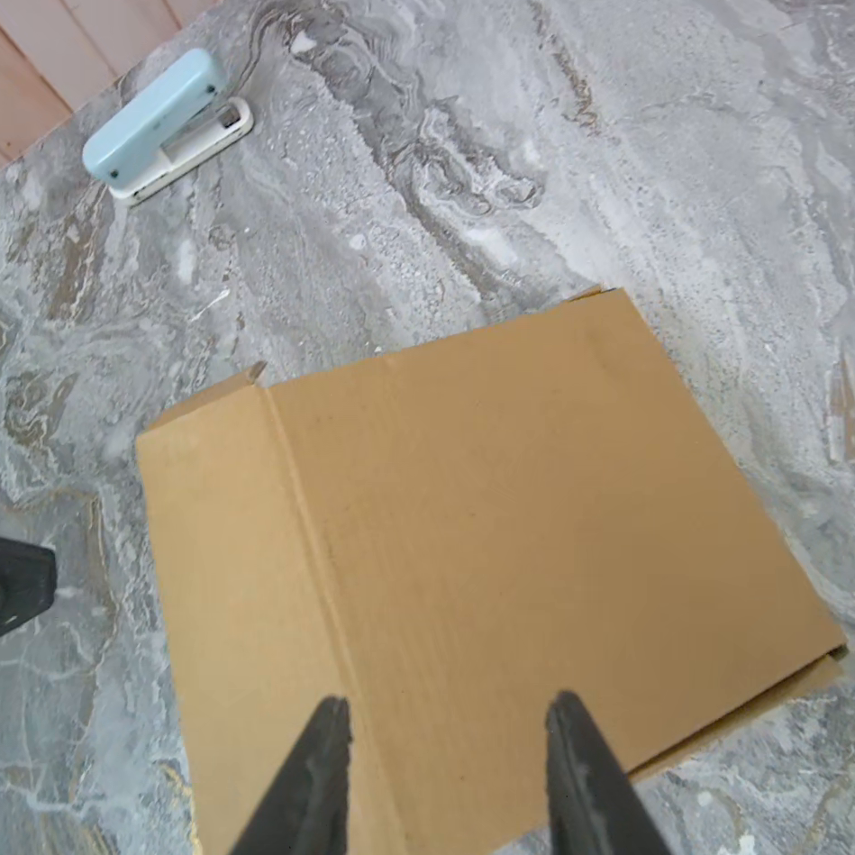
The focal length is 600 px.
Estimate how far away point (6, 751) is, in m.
0.286
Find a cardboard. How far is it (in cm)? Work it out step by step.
Pixel: (454, 526)
Opposite edges: (183, 731), (703, 414)
Size in the image = √((703 - 183)² + (731 - 414)²) = 609 px
True size ≈ 20.3 cm
Distance from the camera = focal length × true size / size in the image = 600 × 20.3 / 609 = 20.0 cm
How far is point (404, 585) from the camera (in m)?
0.184
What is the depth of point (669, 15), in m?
0.388
